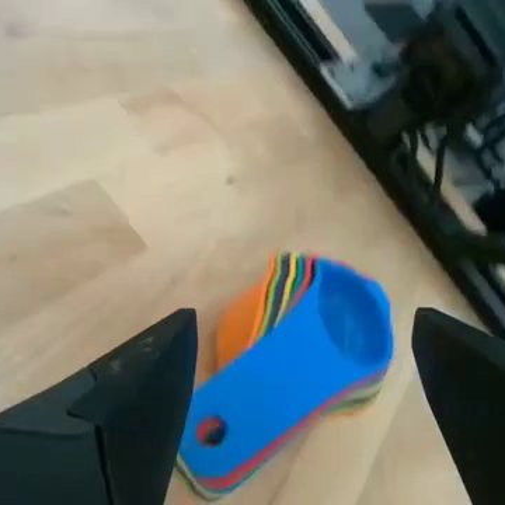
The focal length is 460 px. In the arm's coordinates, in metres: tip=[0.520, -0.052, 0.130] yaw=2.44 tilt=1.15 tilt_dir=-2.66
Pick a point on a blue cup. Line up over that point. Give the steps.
Blue cup: at (313, 352)
Spot straight below the gripper: (93, 446)
Offset right in the image ≈ 0.058 m
Offset up in the image ≈ 0.033 m
Image right, in the arm's axes = (cos(yaw), sin(yaw)) = (cos(2.44), sin(2.44)) = (-0.764, 0.645)
Image up, in the arm's axes = (-sin(yaw), cos(yaw)) = (-0.645, -0.764)
Move = offset right × image right + offset up × image up = 0.058 × (-0.764, 0.645) + 0.033 × (-0.645, -0.764) = (-0.066, 0.012) m
Target = tip + move = (0.520, -0.052) + (-0.066, 0.012) = (0.454, -0.040) m
Length of the move = √((-0.066)² + 0.012²) = 0.067 m
Already lined up (within 0.02 m)? 0.067 ≥ 0.02, so no
